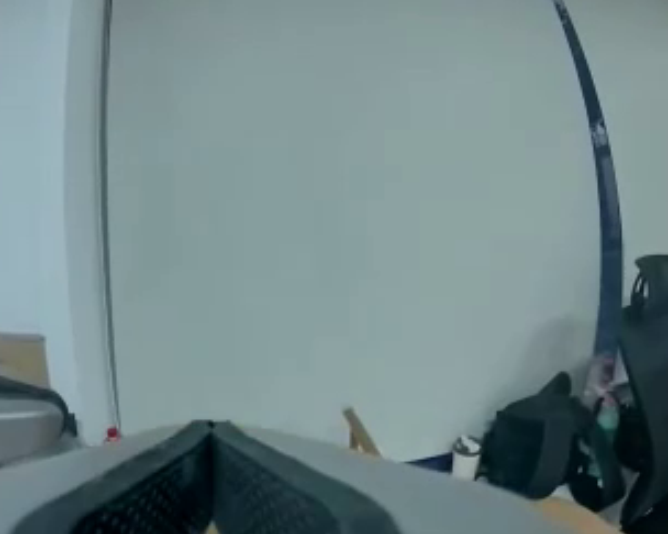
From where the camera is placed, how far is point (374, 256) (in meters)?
1.011

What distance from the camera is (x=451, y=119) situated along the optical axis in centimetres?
107.0

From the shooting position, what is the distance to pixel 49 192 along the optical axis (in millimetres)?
629

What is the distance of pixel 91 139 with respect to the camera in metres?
0.775

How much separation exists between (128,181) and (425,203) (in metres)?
0.908

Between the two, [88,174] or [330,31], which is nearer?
[88,174]

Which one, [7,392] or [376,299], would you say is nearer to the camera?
[7,392]

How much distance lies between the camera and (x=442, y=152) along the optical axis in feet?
3.481

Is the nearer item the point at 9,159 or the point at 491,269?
the point at 9,159

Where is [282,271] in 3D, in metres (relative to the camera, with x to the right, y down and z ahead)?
(-0.145, 0.013, 0.948)

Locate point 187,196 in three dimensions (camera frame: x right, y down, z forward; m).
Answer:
(-0.414, -0.210, 0.880)

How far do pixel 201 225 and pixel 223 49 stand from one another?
0.582 metres

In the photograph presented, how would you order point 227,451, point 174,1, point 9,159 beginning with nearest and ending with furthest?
point 227,451 < point 9,159 < point 174,1

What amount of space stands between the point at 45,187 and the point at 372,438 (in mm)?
1223

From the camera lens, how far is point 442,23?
42.22 inches

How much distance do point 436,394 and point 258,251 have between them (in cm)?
72.0

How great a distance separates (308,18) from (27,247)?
45.18 inches

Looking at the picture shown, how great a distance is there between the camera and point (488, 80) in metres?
1.108

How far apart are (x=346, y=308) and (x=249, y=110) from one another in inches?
25.86

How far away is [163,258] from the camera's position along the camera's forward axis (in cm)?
86.4

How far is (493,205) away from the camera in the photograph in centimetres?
110.5

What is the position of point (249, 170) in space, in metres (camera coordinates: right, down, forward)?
(-0.235, -0.285, 0.922)

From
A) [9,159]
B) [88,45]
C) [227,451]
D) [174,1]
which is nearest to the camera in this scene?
[227,451]
